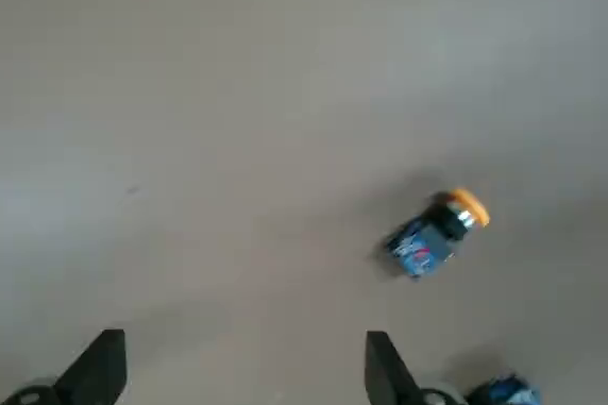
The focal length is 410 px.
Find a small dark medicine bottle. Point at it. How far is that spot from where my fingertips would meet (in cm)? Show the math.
Where the fingertips would meet: at (247, 337), depth ≈ 15.6 cm
Small dark medicine bottle: at (424, 240), depth ≈ 32.9 cm
Ahead = object depth - fingertip depth = 32.9 - 15.6 = 17.3 cm
Right of the fingertips ≈ 13.2 cm
Down from the fingertips ≈ -2.1 cm
Straight-line distance = √(ahead² + right² + down²) = √(17.3² + 13.2² + (-2.1)²) = 21.9 cm
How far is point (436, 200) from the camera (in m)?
0.352
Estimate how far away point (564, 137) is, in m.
0.350
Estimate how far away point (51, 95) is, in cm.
32.6
